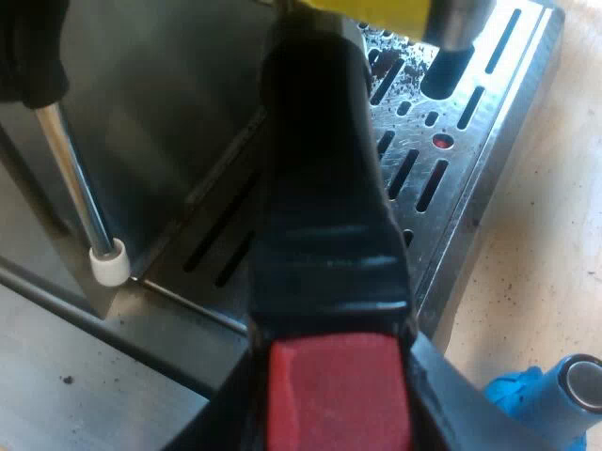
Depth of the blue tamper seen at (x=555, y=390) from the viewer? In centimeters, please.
Around 22.0 cm.
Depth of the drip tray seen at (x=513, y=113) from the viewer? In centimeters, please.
Around 31.2 cm.
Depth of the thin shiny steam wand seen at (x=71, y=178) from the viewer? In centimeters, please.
Around 17.6 cm.
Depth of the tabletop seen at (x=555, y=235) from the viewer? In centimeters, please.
Around 33.9 cm.
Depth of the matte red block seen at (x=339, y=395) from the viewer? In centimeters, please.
Around 8.5 cm.
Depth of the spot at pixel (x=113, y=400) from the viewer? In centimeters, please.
Around 22.4 cm.
